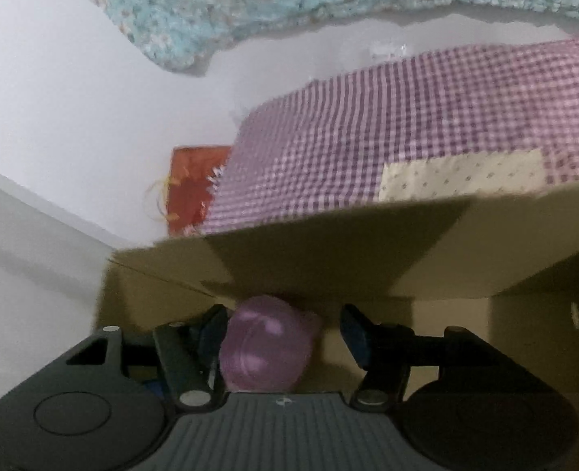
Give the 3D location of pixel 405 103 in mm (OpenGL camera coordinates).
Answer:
(102, 116, -236)

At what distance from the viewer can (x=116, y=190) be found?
666 mm

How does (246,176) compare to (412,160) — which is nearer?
(412,160)

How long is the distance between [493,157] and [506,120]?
3.8 cm

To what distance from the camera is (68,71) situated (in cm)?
52.8

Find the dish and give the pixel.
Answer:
(267, 350)

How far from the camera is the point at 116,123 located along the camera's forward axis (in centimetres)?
65.5

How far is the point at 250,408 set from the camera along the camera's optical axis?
53mm

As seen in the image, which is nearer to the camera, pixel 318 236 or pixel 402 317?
pixel 318 236

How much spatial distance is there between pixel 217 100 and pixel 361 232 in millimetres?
975

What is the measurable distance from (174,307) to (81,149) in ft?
1.991

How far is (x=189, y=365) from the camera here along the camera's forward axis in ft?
0.222

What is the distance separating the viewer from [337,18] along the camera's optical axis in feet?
1.927

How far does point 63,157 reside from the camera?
1.804ft

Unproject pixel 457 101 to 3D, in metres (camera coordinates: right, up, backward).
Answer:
(0.138, 0.110, -0.204)

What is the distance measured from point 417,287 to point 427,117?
148 mm

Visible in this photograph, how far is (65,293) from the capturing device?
795 mm

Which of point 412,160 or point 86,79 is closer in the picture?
point 412,160
